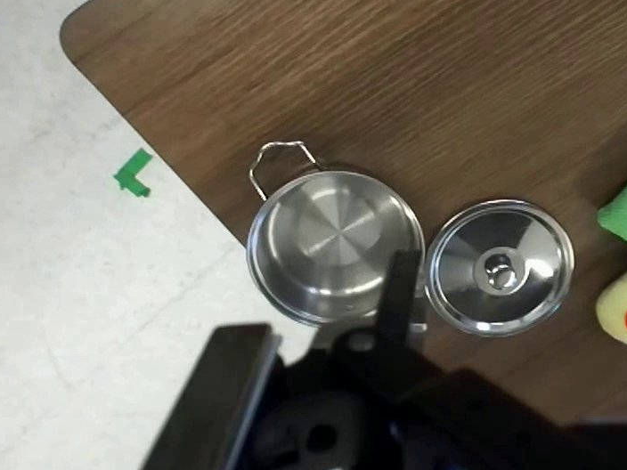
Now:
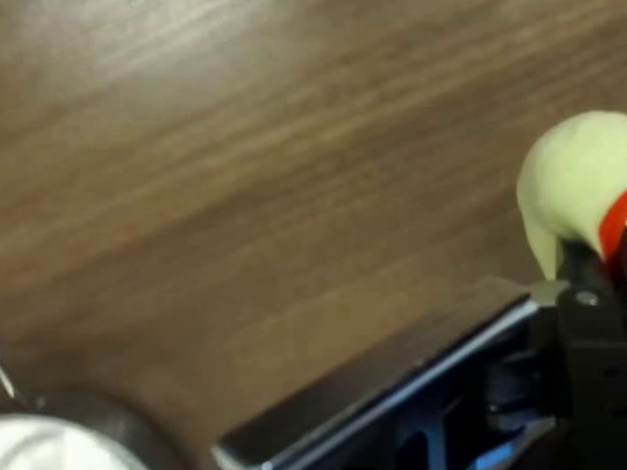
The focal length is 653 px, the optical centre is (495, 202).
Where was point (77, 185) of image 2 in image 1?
[316, 41]
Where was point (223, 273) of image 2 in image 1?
[407, 83]
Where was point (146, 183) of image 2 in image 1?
[355, 34]
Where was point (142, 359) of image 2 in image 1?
[368, 142]
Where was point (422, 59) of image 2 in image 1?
out of view
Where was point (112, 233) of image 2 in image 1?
[340, 68]
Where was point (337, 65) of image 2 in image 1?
out of view
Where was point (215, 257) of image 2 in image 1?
[402, 74]
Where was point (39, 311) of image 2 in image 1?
[307, 121]
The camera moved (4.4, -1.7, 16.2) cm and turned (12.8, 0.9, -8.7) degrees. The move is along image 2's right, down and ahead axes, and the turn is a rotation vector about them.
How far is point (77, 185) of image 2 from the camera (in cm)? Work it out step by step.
In image 1: (316, 41)
Lens distortion: small
Corrected for the turn = (316, 41) rotated by (-12.8, -0.9, 8.7) degrees = (326, 164)
Parallax in x = 326 - 77 = 249 px
Pixels from centre = 326 - 495 = -169 px
Depth = (focal length × move right - pixels from centre × move ahead) / parallax = (653 × 4.4 - (-169) × 16.2) / 249 = (2873.2 - (-2737.8)) / 249 = 5611 / 249 = 22.5 cm
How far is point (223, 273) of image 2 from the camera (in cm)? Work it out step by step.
In image 1: (407, 83)
Lens distortion: small
Corrected for the turn = (407, 83) rotated by (-12.8, -0.9, 8.7) degrees = (406, 217)
Parallax in x = 406 - 223 = 183 px
Pixels from centre = 406 - 495 = -89 px
Depth = (focal length × move right - pixels from centre × move ahead) / parallax = (653 × 4.4 - (-89) × 16.2) / 183 = (2873.2 - (-1441.8)) / 183 = 4315 / 183 = 23.6 cm
